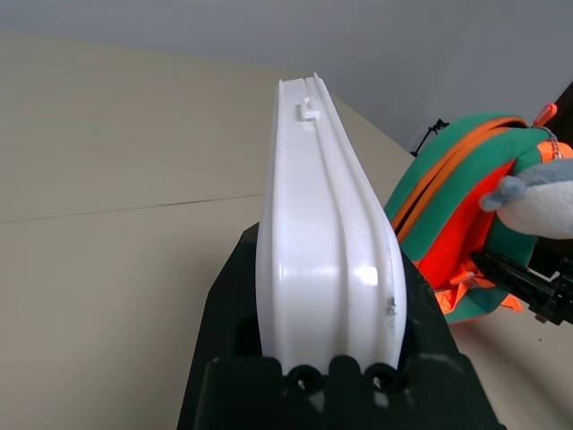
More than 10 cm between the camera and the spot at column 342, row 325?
No

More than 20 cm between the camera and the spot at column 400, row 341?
No

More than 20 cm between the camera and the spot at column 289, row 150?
No

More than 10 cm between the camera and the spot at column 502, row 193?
Yes

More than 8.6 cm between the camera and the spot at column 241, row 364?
No

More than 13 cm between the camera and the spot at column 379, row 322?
No

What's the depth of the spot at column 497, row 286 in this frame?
Around 36.5 cm

